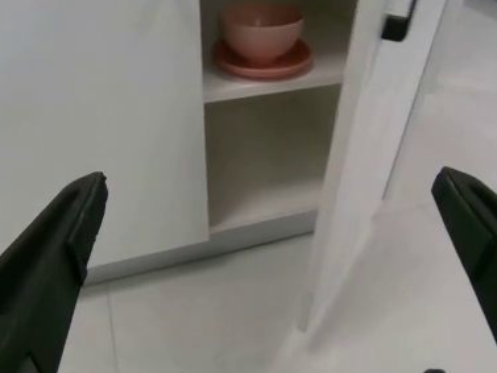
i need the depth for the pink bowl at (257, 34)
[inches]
Maybe 25.8 in.
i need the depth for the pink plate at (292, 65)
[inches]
Maybe 27.1 in.
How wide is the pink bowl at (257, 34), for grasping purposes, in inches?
Looks like 4.7 in.
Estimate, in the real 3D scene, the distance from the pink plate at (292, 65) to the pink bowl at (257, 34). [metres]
The distance is about 0.073 m.
